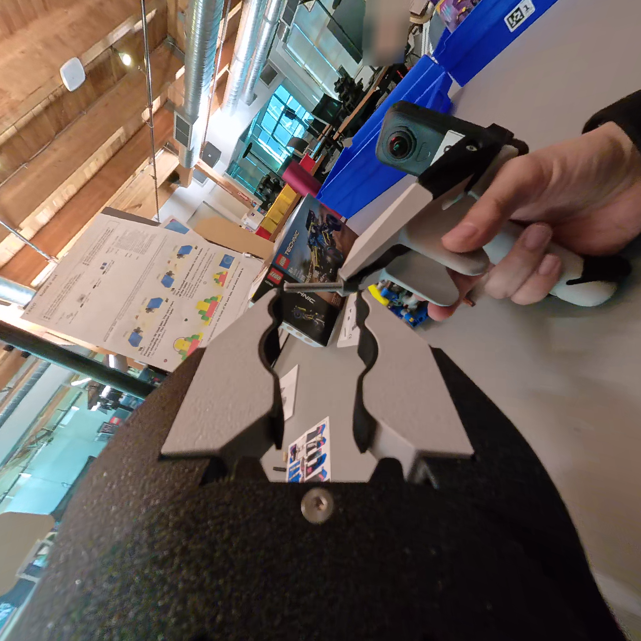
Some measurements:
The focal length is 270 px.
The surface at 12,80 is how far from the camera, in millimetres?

I'd estimate 2390mm.

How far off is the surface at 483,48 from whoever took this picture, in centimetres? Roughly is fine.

Somewhere near 57cm.

